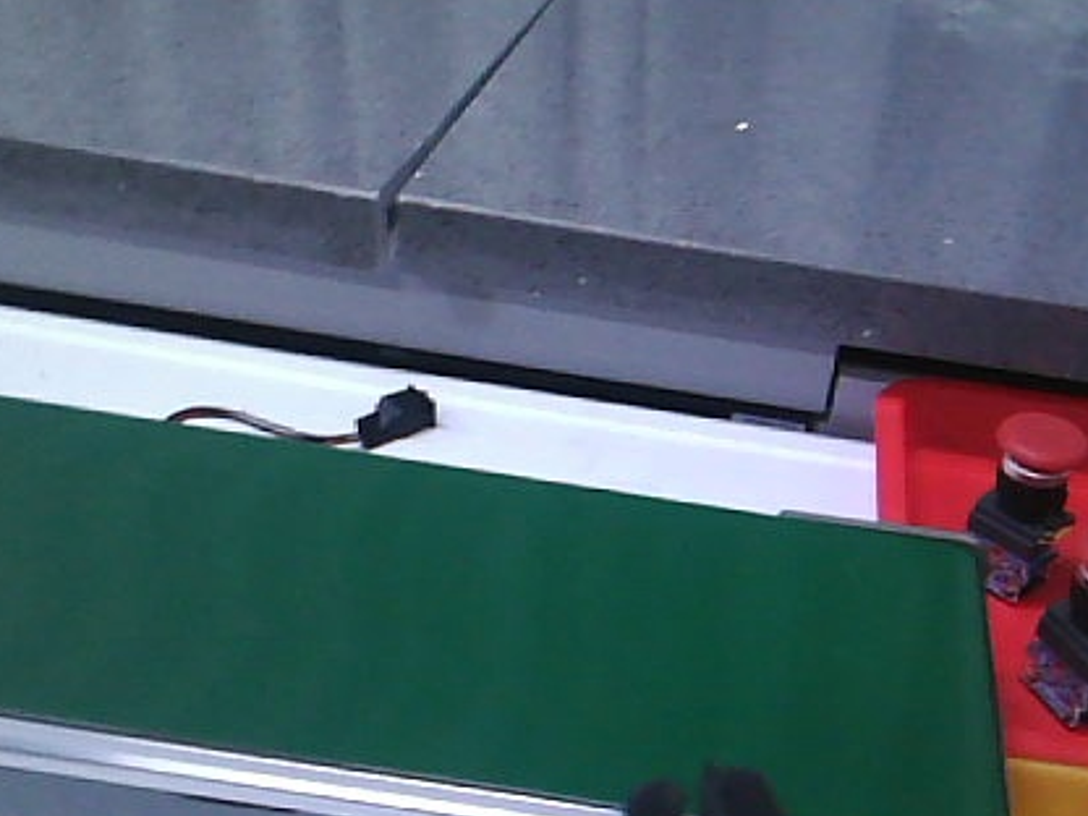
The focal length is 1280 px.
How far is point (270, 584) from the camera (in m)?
0.424
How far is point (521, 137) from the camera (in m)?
0.683
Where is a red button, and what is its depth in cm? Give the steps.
Pixel: (1050, 445)
Edge pixels: (997, 442), (1086, 442)
Size in pixels = 1086 - 997 = 89 px
Real size ≈ 3.6 cm
Distance from the camera = focal length * real size / size in pixels = 1280 * 3.6 / 89 = 51.8 cm
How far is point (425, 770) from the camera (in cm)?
36.8
